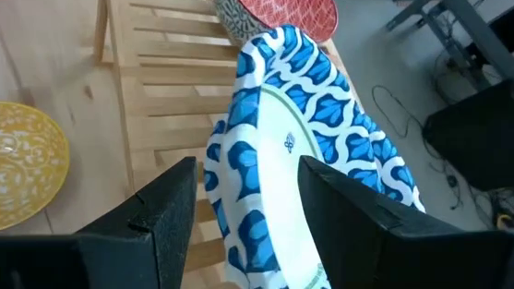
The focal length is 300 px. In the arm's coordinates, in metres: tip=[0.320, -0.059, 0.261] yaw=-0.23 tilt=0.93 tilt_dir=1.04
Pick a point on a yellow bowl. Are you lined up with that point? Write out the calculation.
Yellow bowl: at (1, 151)
Spot straight below the gripper: (148, 254)
Offset right in the picture: about -0.167 m
Offset up in the picture: about 0.091 m
Picture right, in the arm's axes = (cos(yaw), sin(yaw)) = (cos(-0.23), sin(-0.23)) = (0.974, -0.228)
Picture up, in the arm's axes = (-sin(yaw), cos(yaw)) = (0.228, 0.974)
Move = offset right * picture right + offset up * picture up = -0.167 * (0.974, -0.228) + 0.091 * (0.228, 0.974) = (-0.142, 0.127) m
New position = tip + move = (0.320, -0.059) + (-0.142, 0.127) = (0.178, 0.068) m
Distance to move = sqrt((-0.142)^2 + 0.127^2) = 0.191 m
Lined up (within 0.02 m)? 0.191 >= 0.02, so no
